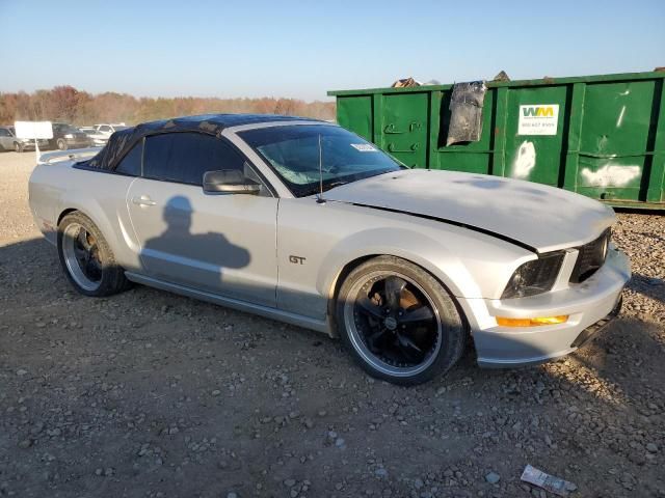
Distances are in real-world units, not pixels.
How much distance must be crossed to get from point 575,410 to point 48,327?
3.89m

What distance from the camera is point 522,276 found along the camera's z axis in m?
2.81

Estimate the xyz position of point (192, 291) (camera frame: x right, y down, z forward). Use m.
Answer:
(-1.07, 0.32, 4.13)

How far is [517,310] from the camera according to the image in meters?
2.77

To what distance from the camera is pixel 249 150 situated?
148 inches

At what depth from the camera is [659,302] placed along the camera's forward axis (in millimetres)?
4289

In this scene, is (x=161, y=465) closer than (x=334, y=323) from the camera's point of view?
Yes

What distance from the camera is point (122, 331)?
4.23 metres

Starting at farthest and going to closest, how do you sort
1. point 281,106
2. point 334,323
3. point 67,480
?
point 281,106 → point 334,323 → point 67,480

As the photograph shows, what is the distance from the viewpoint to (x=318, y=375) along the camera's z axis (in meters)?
3.46

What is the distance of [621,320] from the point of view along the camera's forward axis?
4.00 metres

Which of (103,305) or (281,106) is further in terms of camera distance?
(281,106)

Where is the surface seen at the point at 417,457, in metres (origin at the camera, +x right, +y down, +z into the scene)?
(0.41, 1.02, 2.64)

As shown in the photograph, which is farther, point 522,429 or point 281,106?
point 281,106

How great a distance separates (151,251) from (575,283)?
3.07m

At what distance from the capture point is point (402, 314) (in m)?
3.18

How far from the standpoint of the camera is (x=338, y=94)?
8.75 m

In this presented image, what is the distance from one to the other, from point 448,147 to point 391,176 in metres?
4.37

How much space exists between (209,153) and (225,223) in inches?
25.2

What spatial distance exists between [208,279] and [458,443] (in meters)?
2.10

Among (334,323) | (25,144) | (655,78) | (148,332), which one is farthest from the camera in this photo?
(25,144)

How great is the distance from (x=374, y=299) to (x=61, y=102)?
208 feet

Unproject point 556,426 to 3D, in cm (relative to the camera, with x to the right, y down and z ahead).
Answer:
(117, 93, 282)
